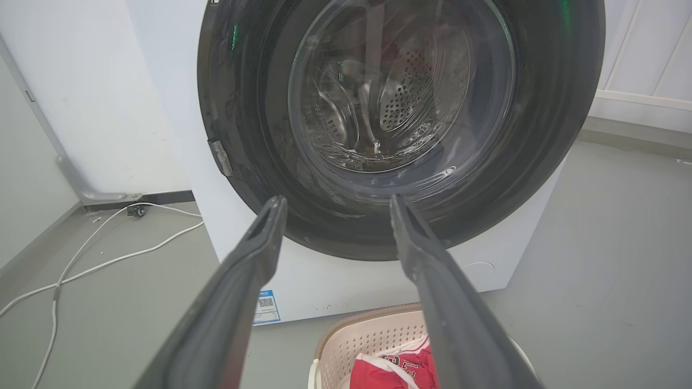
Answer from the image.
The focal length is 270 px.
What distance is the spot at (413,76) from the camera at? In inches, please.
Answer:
Along the camera's viewing axis, the spot at (413,76) is 15.1in out.
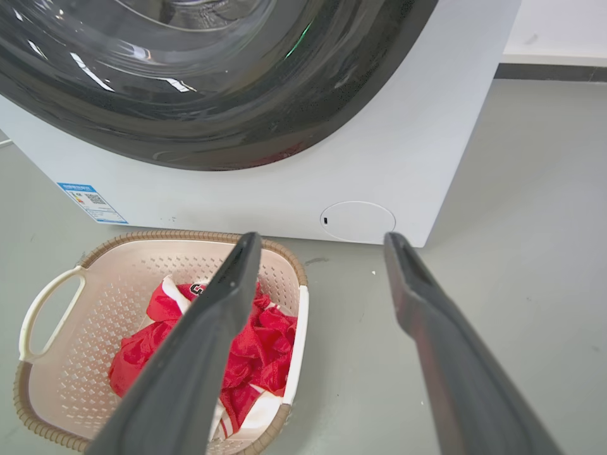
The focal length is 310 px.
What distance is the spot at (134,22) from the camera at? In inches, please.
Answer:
Along the camera's viewing axis, the spot at (134,22) is 12.4in out.
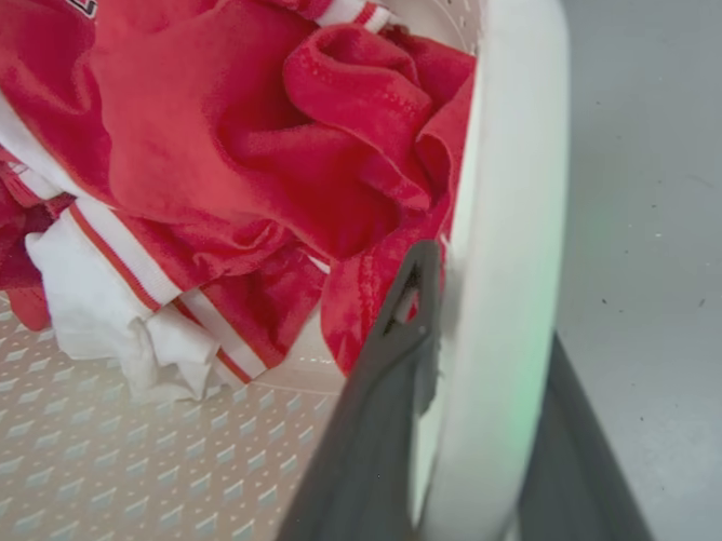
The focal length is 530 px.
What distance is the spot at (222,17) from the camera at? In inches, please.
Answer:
Along the camera's viewing axis, the spot at (222,17) is 5.8in out.
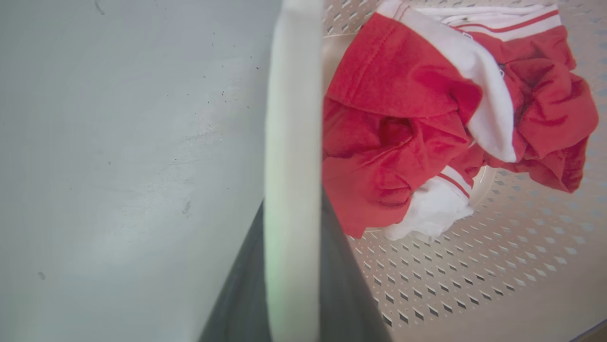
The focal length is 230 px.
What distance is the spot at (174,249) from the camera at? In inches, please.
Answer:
Along the camera's viewing axis, the spot at (174,249) is 13.7in out.
